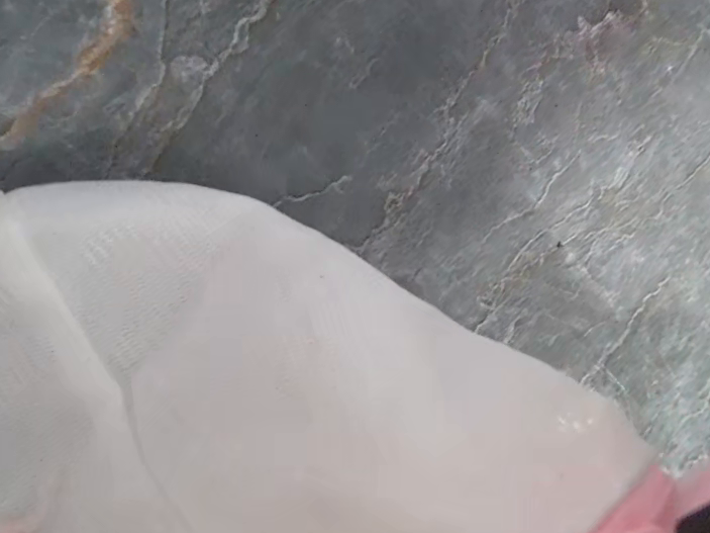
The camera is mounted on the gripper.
When the point at 667,389 and the point at 70,279 are compared by camera distance, the farther is the point at 667,389.
Between the point at 42,247 and the point at 273,69, the object deeper in the scene is the point at 273,69.
The segment joining the point at 677,311 and the point at 197,136 has a length of 7 in.
Seen from the camera, the point at 677,311 lies at a depth of 10 in.
